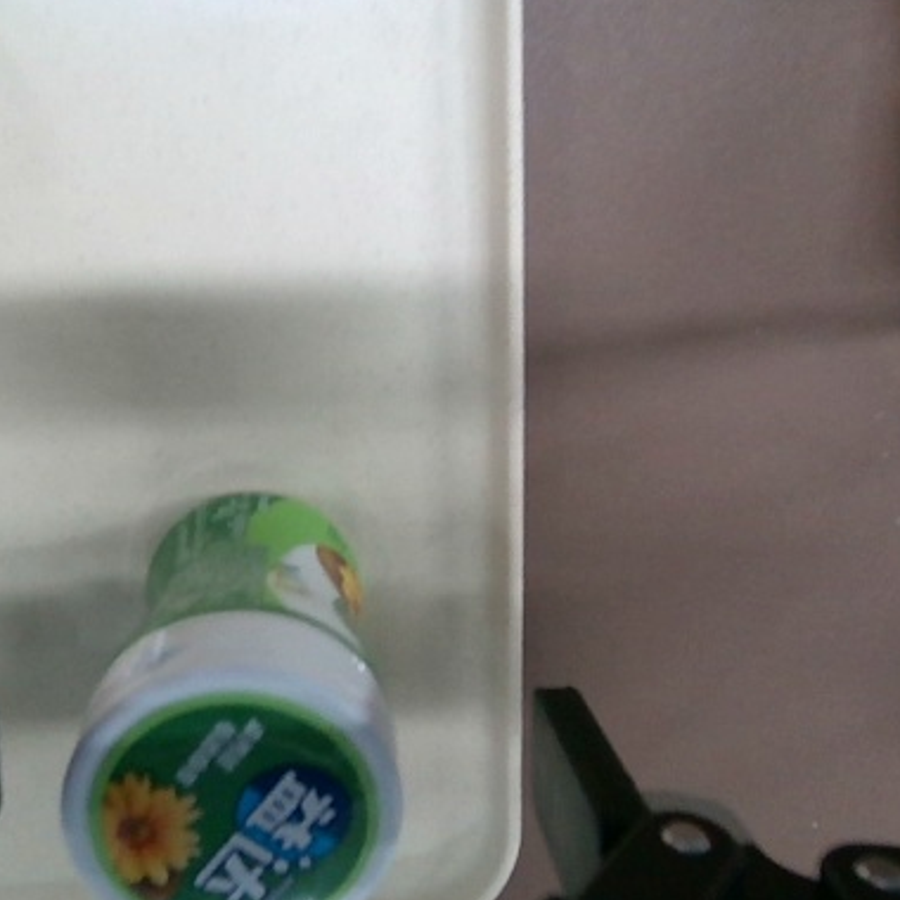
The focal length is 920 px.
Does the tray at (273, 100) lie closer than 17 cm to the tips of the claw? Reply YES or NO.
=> YES.
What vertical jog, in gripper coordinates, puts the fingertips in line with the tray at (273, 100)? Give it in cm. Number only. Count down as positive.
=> -10.9
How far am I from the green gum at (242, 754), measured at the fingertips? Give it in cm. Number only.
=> 1.5
